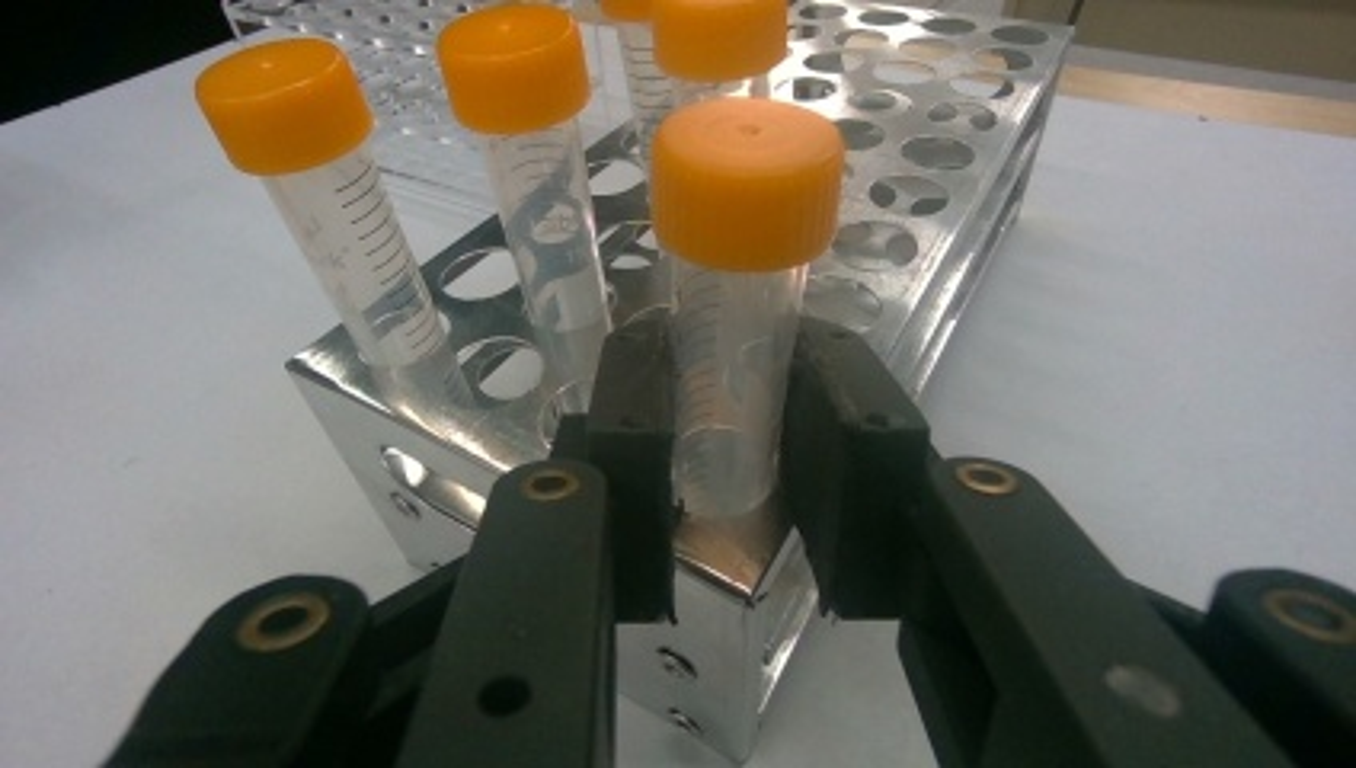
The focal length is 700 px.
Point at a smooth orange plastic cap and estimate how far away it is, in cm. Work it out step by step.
Pixel: (510, 49)
Edge pixels: (449, 85), (582, 51)
Size in the image = sqrt((582 - 449)**2 + (85 - 51)**2) = 137 px
Real size ~ 2.0 cm
Distance from the camera = focal length * real size / size in the image = 700 * 2.0 / 137 = 10.2 cm
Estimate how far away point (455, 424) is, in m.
0.122
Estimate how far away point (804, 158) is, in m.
0.062
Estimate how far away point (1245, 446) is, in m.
0.199
